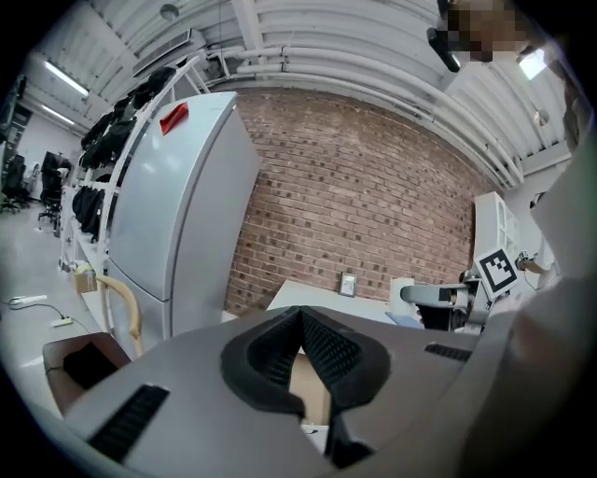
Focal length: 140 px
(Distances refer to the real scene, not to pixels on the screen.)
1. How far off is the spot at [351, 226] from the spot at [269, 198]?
About 61.7 cm
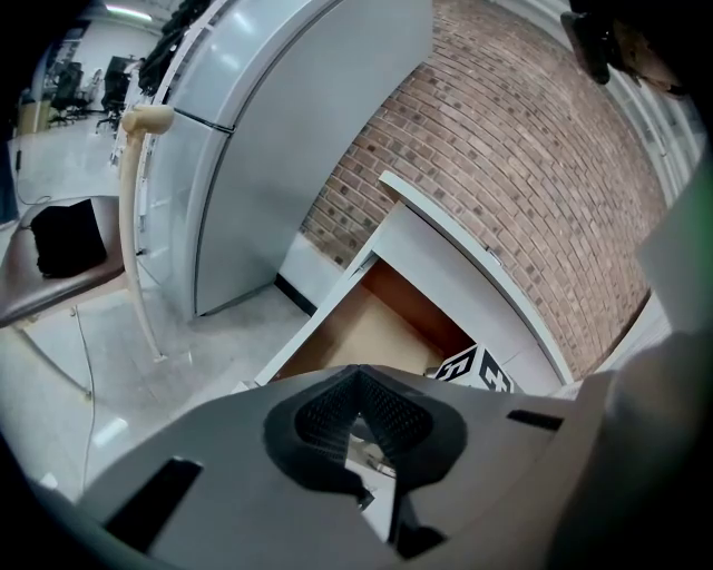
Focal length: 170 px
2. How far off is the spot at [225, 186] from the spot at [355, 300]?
About 42.8 cm
